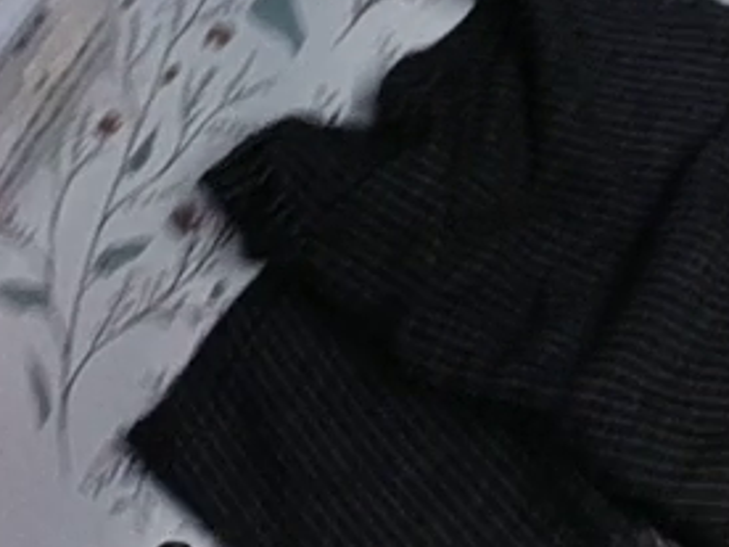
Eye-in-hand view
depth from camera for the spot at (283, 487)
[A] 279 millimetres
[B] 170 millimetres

[A]

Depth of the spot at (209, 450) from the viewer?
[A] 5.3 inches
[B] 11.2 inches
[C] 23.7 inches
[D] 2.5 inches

[B]

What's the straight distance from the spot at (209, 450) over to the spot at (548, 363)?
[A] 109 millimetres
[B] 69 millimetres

[A]

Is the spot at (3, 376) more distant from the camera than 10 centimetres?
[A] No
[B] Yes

[B]

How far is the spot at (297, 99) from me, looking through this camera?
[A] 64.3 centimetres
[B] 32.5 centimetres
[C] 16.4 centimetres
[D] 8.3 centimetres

[B]

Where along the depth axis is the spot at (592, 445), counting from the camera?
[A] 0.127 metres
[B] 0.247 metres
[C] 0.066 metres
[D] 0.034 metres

[B]

